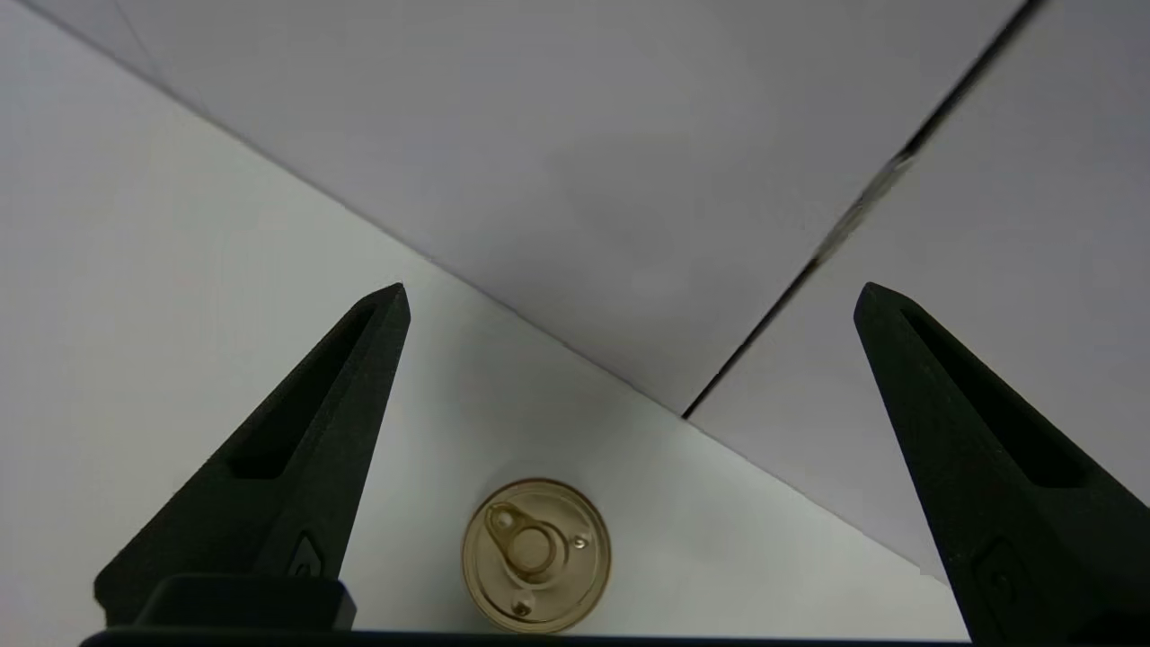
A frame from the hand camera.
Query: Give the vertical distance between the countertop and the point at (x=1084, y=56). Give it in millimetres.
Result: about 244 mm
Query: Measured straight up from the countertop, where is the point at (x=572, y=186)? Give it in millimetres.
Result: about 127 mm
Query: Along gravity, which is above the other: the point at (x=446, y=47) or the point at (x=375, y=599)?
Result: the point at (x=446, y=47)
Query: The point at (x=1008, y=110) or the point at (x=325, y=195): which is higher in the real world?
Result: the point at (x=1008, y=110)
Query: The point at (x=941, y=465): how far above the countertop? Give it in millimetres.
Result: about 230 mm
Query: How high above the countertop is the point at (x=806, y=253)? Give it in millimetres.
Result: about 156 mm
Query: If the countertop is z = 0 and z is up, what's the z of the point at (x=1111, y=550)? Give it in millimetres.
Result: about 250 mm
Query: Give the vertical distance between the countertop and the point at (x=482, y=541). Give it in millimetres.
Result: about 35 mm
